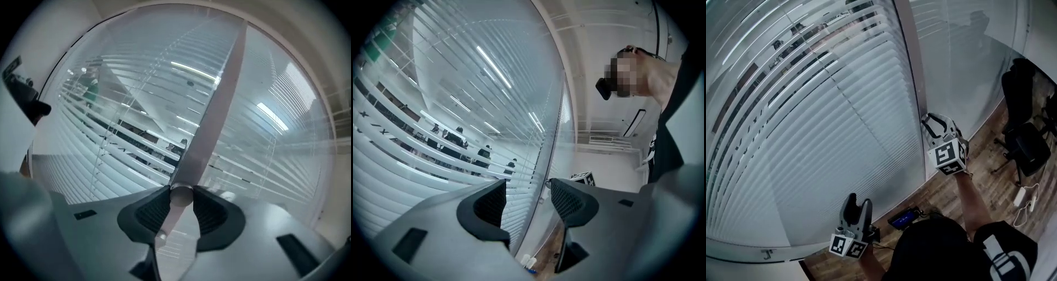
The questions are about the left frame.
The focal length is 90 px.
What's the z-distance of pixel (220, 119) from the camera? [cm] Approximately 11.7 cm.
Depth reading at pixel (211, 112)? [cm] 11.8 cm, roughly.
Tell me how far into the scene pixel (228, 83) sits, measured from the camera. [cm] The camera is 11.9 cm from pixel (228, 83).
Guess how far pixel (173, 220) is from the lens. [cm] Its depth is about 11.7 cm.
What's the depth to pixel (191, 173)? [cm] Pixel (191, 173) sits about 11.4 cm away.
